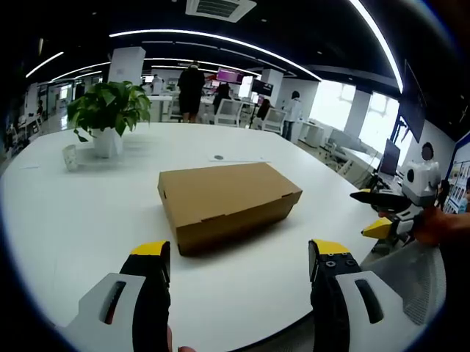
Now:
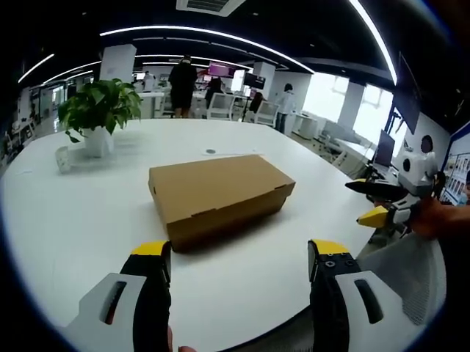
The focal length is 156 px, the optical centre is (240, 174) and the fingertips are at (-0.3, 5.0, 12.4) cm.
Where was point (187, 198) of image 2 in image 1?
[196, 203]
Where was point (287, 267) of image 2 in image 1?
[292, 273]
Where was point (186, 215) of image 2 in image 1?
[196, 220]
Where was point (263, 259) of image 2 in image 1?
[268, 265]
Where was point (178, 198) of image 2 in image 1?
[187, 203]
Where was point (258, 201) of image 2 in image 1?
[265, 208]
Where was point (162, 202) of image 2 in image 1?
[171, 206]
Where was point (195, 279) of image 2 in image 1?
[201, 282]
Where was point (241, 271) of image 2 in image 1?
[247, 276]
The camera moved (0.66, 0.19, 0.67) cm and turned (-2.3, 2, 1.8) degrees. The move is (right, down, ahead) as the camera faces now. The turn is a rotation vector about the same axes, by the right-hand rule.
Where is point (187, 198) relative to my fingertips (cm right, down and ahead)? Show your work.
Same point in image 1: (196, 203)
Lens distortion: small
Without the rotation = (196, 203) rotated by (2.3, -2, -1.8) degrees = (191, 198)
Disparity in x = 191 - 187 = 4 px, too small to triangulate
Estimated depth ≈ 24.0 cm
Right of the camera ≈ -8.6 cm
Down from the camera ≈ 3.9 cm
Offset = (right, down, depth) - fingertips = (-8.6, 3.9, 24.0) - (-0.3, 5.0, 12.4) = (-8.3, -1.1, 11.6) cm
Between the fingers? no
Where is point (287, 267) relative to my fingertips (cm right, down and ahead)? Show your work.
Same point in image 1: (292, 273)
Lens distortion: too large to triangulate
Estimated depth ≈ 25.3 cm
Right of the camera ≈ 9.1 cm
Down from the camera ≈ 18.0 cm
Offset = (right, down, depth) - fingertips = (9.1, 18.0, 25.3) - (-0.3, 5.0, 12.4) = (9.4, 13.0, 12.9) cm
Between the fingers? no
